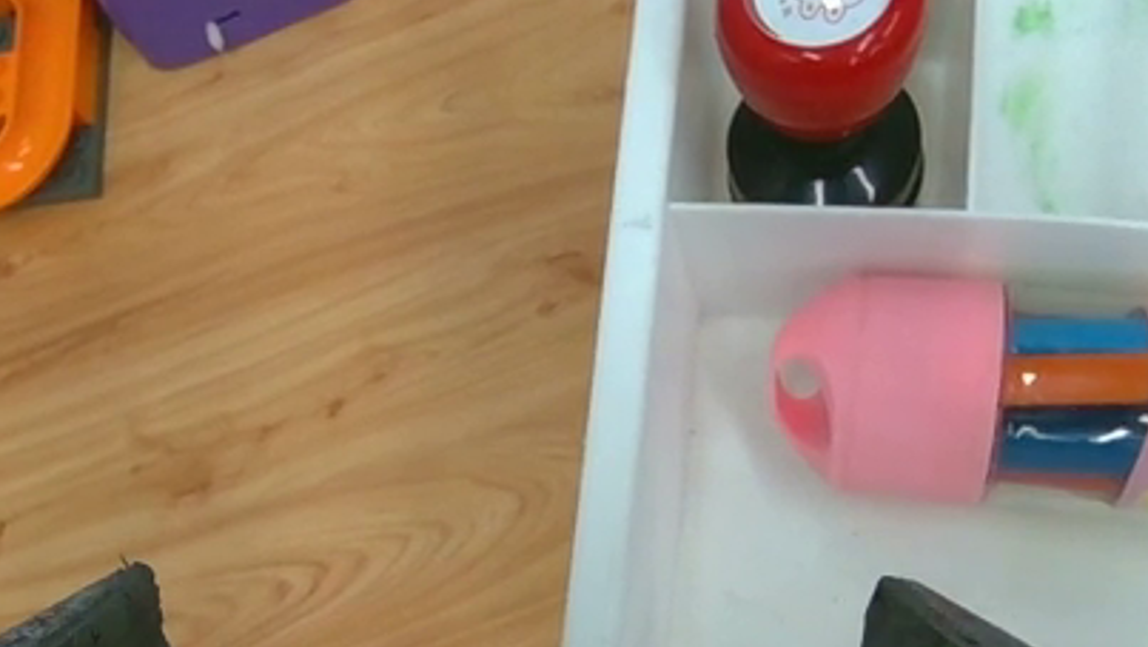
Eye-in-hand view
**Is the pink cap located at (890, 352) more than 5.7 cm wide from edge to edge?
Options: No | Yes**
No

**right or left: to end up in the horizontal centre of the frame, which way does the pink cap located at (890, 352) move?
Options: right | left**
left

